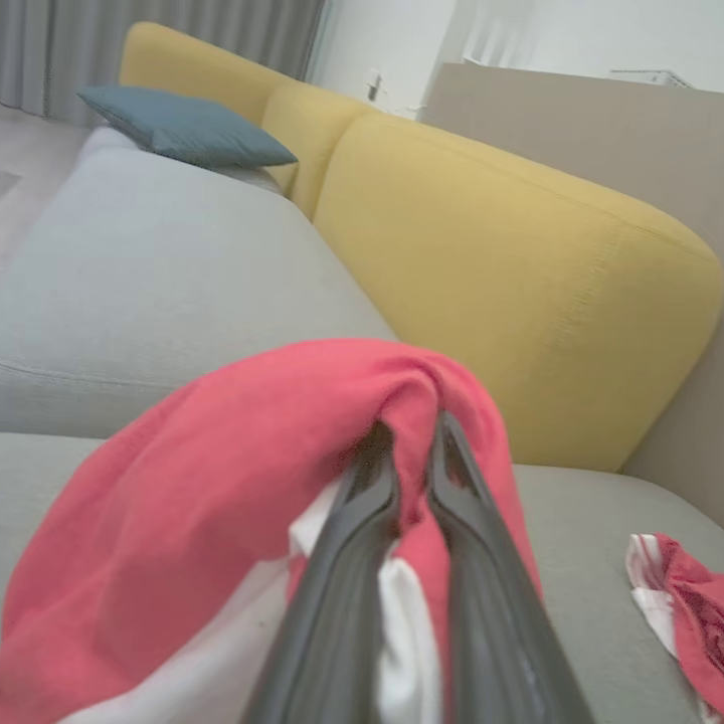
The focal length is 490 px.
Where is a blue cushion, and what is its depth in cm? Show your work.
Pixel: (184, 127)
Edge pixels: (79, 96), (296, 160)
Apparent size = √((296 − 79)² + (160 − 96)²) = 226 px
Real size ≈ 65.0 cm
Depth = focal length × real size ÷ apparent size = 490 × 65.0 ÷ 226 = 140.9 cm
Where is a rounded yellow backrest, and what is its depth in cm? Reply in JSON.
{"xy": [522, 272], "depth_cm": 65.5}
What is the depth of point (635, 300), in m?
0.602
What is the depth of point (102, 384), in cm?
46.6
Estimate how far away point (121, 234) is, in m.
0.698
